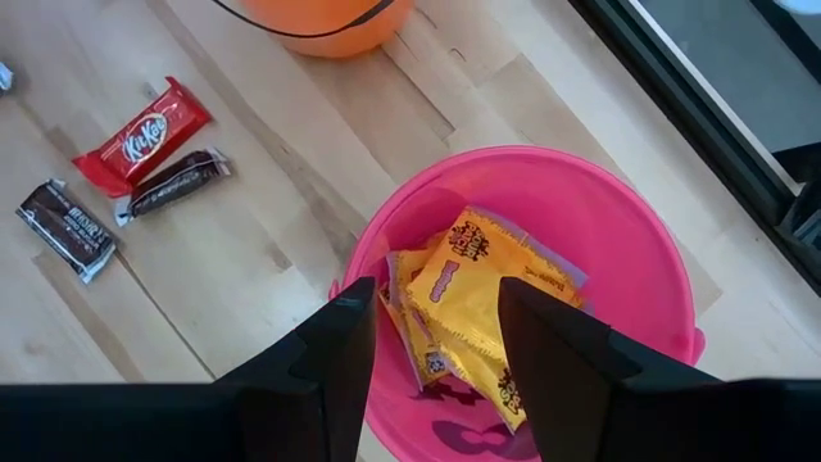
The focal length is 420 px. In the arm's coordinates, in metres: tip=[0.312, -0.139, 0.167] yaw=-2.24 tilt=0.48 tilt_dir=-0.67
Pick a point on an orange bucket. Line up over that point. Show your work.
Orange bucket: at (323, 27)
Spot straight below the gripper: (428, 287)
Gap right in the image ≈ -0.053 m
Gap up in the image ≈ 0.127 m
Image right, in the arm's axes = (cos(yaw), sin(yaw)) = (cos(-2.24), sin(-2.24)) = (-0.620, -0.784)
Image up, in the arm's axes = (-sin(yaw), cos(yaw)) = (0.784, -0.620)
Move = gap right · image right + gap up · image up = -0.053 · (-0.620, -0.784) + 0.127 · (0.784, -0.620) = (0.132, -0.037) m
Goal = tip + move = (0.312, -0.139) + (0.132, -0.037) = (0.444, -0.176) m
Distance to move = √(0.132² + (-0.037)²) = 0.137 m
Lined up before moving (within 0.02 m)? 0.137 ≥ 0.02, so no
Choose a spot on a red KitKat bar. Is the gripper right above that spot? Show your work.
Red KitKat bar: at (118, 164)
Spot straight below the gripper: (428, 287)
Gap right in the image ≈ -0.202 m
Gap up in the image ≈ 0.078 m
Image right, in the arm's axes = (cos(yaw), sin(yaw)) = (cos(-2.24), sin(-2.24)) = (-0.620, -0.784)
Image up, in the arm's axes = (-sin(yaw), cos(yaw)) = (0.784, -0.620)
Move = gap right · image right + gap up · image up = -0.202 · (-0.620, -0.784) + 0.078 · (0.784, -0.620) = (0.186, 0.110) m
Goal = tip + move = (0.312, -0.139) + (0.186, 0.110) = (0.498, -0.029) m
Distance to move = √(0.186² + 0.110²) = 0.216 m
Lined up (within 0.02 m)? 0.216 ≥ 0.02, so no
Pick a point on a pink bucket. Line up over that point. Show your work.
Pink bucket: at (536, 185)
Spot straight below the gripper: (428, 287)
Gap right in the image ≈ 0.049 m
Gap up in the image ≈ 0.049 m
Image right, in the arm's axes = (cos(yaw), sin(yaw)) = (cos(-2.24), sin(-2.24)) = (-0.620, -0.784)
Image up, in the arm's axes = (-sin(yaw), cos(yaw)) = (0.784, -0.620)
Move = gap right · image right + gap up · image up = 0.049 · (-0.620, -0.784) + 0.049 · (0.784, -0.620) = (0.008, -0.069) m
Goal = tip + move = (0.312, -0.139) + (0.008, -0.069) = (0.320, -0.208) m
Distance to move = √(0.008² + (-0.069)²) = 0.069 m
Lined up before moving (within 0.02 m)? 0.069 ≥ 0.02, so no
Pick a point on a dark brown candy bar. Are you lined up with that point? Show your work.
Dark brown candy bar: at (55, 217)
Spot straight below the gripper: (428, 287)
Gap right in the image ≈ -0.239 m
Gap up in the image ≈ 0.043 m
Image right, in the arm's axes = (cos(yaw), sin(yaw)) = (cos(-2.24), sin(-2.24)) = (-0.620, -0.784)
Image up, in the arm's axes = (-sin(yaw), cos(yaw)) = (0.784, -0.620)
Move = gap right · image right + gap up · image up = -0.239 · (-0.620, -0.784) + 0.043 · (0.784, -0.620) = (0.182, 0.161) m
Goal = tip + move = (0.312, -0.139) + (0.182, 0.161) = (0.494, 0.022) m
Distance to move = √(0.182² + 0.161²) = 0.243 m
Lined up (within 0.02 m)? 0.243 ≥ 0.02, so no
